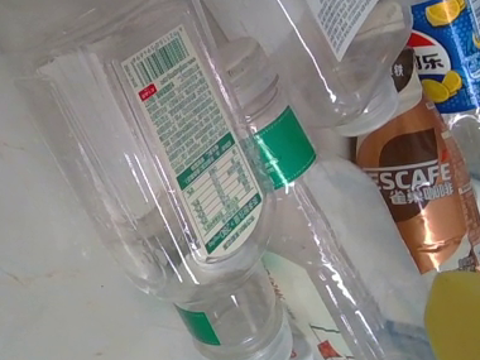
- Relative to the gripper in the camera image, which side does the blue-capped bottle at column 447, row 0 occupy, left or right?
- right
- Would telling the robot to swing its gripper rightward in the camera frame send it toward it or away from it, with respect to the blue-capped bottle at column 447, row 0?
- toward it
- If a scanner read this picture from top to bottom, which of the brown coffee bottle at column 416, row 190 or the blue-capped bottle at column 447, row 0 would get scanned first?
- the blue-capped bottle
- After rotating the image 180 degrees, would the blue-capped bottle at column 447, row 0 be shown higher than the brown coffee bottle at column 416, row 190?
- no
